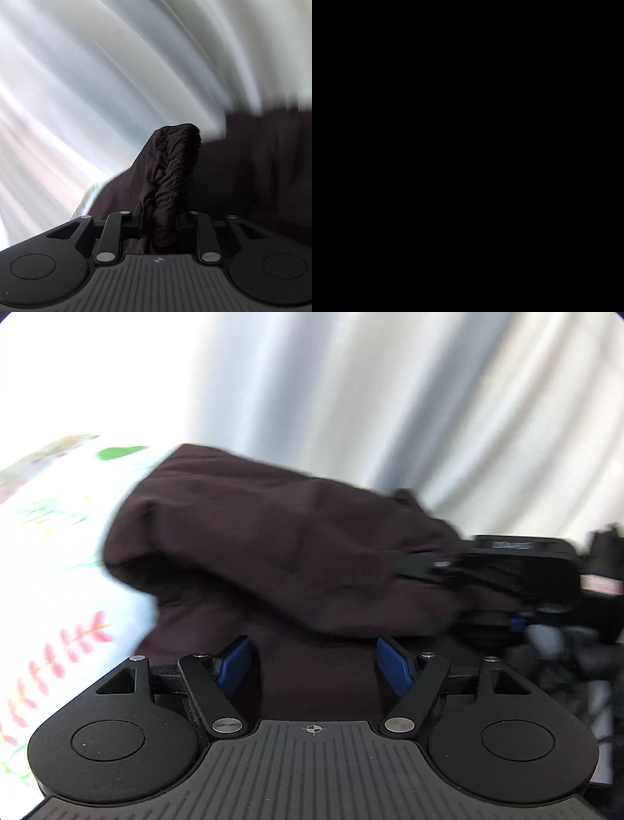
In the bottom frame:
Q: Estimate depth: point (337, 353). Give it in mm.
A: 315
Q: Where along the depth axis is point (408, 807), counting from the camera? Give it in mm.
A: 36
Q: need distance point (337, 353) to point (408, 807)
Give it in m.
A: 0.435
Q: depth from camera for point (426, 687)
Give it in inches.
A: 2.9
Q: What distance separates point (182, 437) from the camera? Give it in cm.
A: 40.5
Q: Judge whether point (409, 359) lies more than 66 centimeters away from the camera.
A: no
